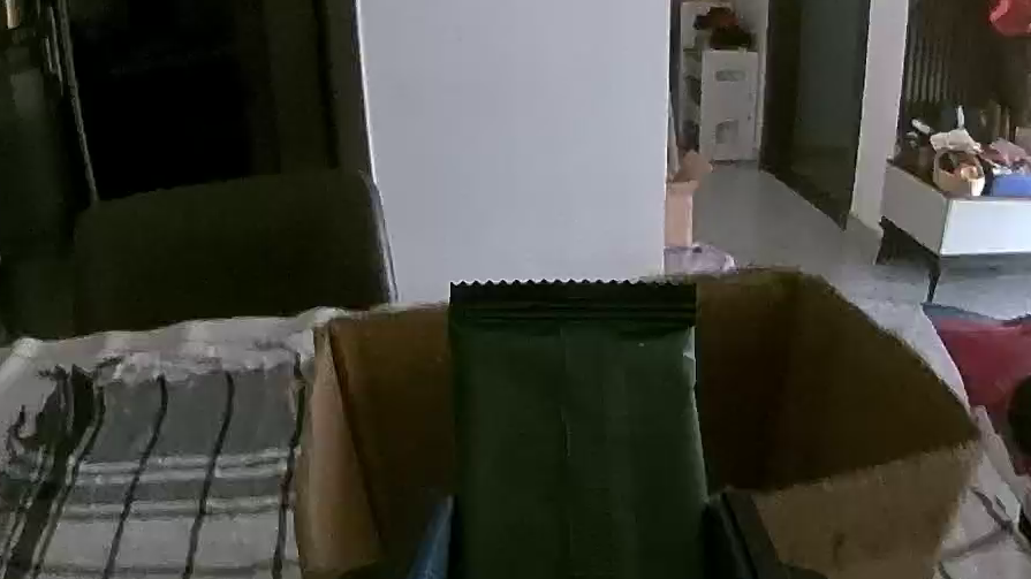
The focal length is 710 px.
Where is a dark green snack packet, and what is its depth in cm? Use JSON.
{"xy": [581, 469], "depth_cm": 12.2}
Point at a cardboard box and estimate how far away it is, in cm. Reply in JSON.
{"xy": [824, 417], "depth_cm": 32.7}
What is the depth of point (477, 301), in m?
0.144
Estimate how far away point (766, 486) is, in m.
0.391
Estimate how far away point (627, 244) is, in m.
1.481
